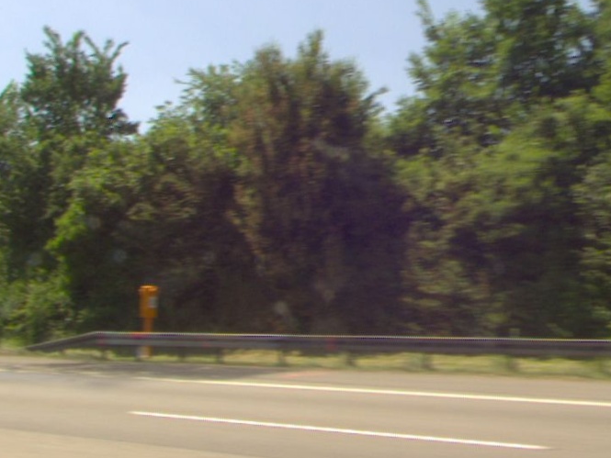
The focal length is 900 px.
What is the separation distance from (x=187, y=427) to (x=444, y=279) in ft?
52.3

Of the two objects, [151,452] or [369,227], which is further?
[369,227]

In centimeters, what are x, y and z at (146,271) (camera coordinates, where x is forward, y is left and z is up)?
(3371, 563, -152)

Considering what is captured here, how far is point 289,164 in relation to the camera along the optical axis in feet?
98.1

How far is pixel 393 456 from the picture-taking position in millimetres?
8571

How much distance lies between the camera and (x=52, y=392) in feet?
51.5

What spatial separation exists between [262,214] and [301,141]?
104 inches

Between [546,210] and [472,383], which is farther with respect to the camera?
[546,210]

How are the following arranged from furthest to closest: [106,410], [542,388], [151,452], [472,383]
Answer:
1. [472,383]
2. [542,388]
3. [106,410]
4. [151,452]

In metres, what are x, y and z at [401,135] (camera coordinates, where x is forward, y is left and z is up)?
(32.82, -3.54, 3.25)

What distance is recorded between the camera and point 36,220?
39811 millimetres

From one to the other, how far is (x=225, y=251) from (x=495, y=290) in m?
10.9

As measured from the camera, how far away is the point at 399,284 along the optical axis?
1061 inches

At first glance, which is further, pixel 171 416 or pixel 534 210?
pixel 534 210

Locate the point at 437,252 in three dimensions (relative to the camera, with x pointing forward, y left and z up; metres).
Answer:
(26.72, -4.01, -0.69)

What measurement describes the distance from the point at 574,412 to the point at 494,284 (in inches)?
541

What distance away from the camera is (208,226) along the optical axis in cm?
3234

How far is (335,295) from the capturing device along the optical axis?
29027mm

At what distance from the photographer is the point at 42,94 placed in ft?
139

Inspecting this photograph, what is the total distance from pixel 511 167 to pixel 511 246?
218 centimetres

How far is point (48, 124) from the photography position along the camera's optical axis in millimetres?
44074

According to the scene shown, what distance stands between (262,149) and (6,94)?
24852mm

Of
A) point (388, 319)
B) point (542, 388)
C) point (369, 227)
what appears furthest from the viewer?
point (369, 227)
